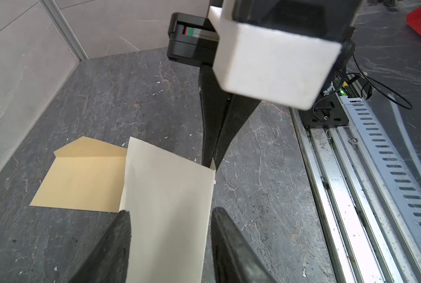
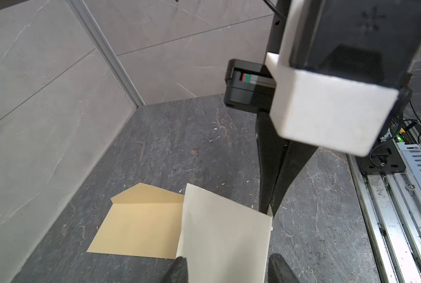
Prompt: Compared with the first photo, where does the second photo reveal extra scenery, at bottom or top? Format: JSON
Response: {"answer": "top"}

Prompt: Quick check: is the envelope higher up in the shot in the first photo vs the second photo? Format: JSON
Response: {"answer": "yes"}

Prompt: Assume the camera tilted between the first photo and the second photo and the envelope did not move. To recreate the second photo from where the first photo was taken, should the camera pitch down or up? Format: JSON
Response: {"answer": "up"}

